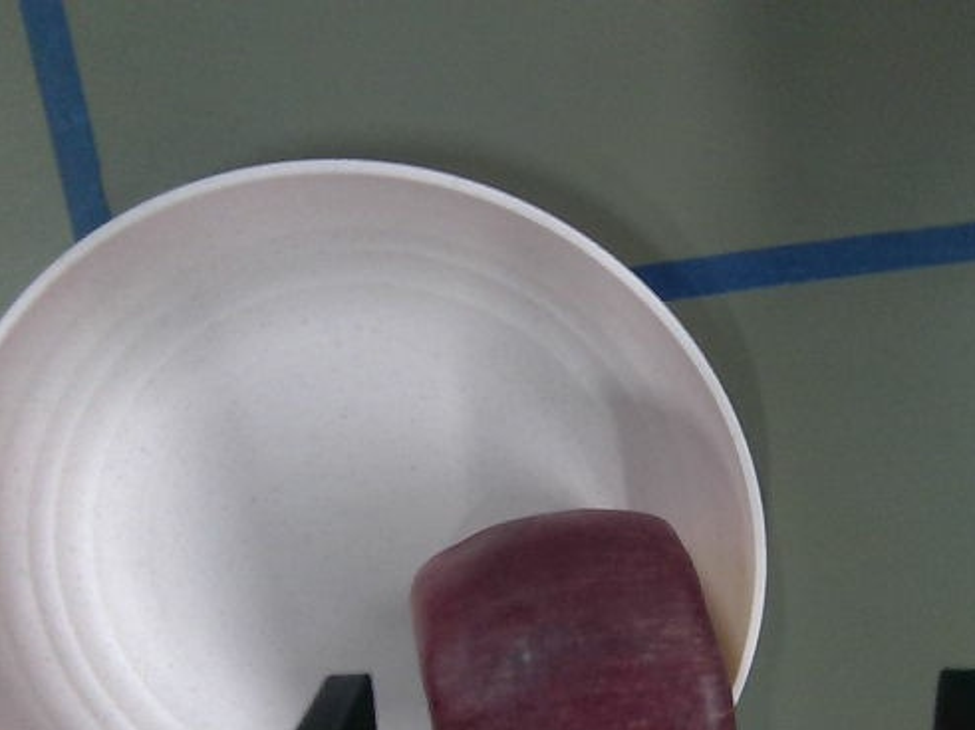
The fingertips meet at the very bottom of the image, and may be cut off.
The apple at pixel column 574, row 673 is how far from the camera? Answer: Roughly 18.1 centimeters.
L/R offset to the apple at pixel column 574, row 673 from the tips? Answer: Left 1.4 centimeters.
